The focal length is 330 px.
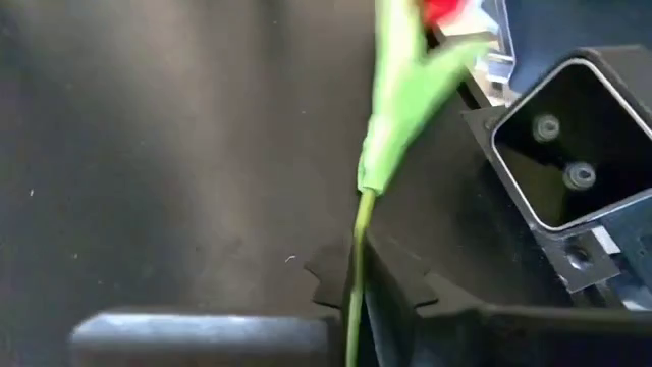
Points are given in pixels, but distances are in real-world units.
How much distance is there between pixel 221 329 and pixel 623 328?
0.142ft

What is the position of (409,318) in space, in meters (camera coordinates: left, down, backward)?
(-0.015, 0.024, -0.060)

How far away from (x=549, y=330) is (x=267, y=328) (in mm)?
30

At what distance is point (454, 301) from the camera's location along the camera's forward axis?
0.061 metres

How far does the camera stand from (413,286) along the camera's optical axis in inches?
2.60

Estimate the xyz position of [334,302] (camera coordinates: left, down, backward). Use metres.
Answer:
(-0.001, 0.021, -0.060)

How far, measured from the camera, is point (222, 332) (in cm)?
3.6

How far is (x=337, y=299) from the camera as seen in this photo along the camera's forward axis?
6.2cm

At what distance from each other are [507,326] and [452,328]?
0.010 metres

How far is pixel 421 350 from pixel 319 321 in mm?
29

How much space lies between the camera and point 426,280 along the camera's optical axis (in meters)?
0.069

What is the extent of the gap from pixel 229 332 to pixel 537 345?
3.4 cm

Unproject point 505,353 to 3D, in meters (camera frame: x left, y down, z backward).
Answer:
(-0.020, 0.019, -0.036)

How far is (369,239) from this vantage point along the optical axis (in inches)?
3.62

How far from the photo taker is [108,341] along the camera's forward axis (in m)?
0.036

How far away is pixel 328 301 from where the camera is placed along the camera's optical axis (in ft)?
0.198

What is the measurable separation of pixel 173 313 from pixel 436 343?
0.121ft

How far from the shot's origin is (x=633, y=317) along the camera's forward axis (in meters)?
0.036
